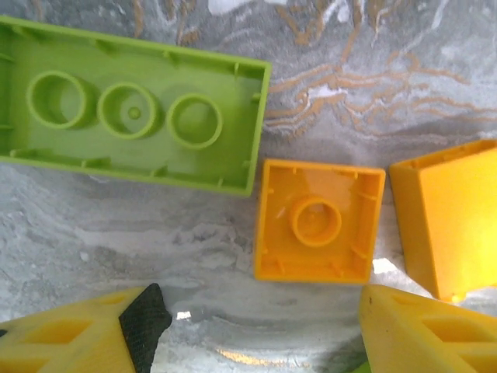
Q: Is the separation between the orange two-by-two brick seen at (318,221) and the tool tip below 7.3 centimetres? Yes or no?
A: Yes.
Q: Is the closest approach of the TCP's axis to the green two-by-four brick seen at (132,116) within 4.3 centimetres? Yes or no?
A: No.
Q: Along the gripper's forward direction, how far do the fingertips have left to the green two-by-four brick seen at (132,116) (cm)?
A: 1.4 centimetres.
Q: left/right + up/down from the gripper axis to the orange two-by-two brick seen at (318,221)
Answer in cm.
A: 1.8 centimetres to the right / 2.4 centimetres up.
